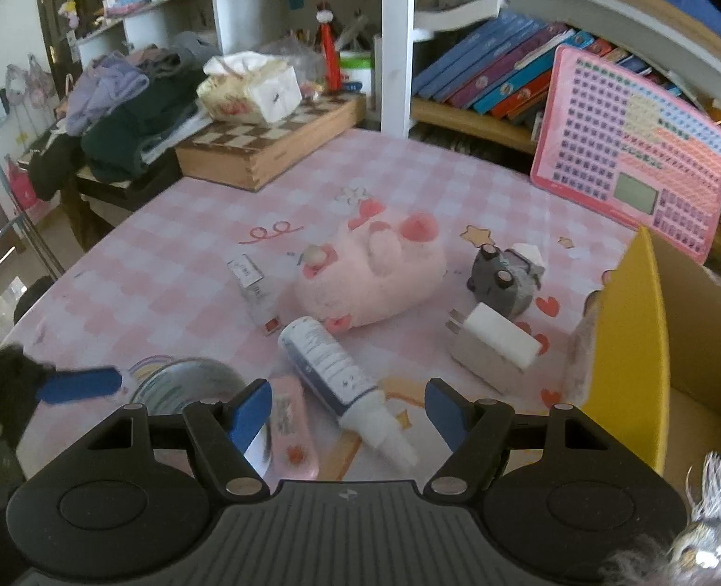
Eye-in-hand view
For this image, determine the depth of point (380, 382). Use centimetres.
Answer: 23.2 centimetres
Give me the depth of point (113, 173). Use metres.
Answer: 0.406 metres
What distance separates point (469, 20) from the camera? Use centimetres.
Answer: 36.1 centimetres
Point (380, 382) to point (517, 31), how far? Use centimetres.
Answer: 52.2 centimetres
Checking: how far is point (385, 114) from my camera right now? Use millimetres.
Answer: 490 millimetres
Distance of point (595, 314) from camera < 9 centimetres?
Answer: nope
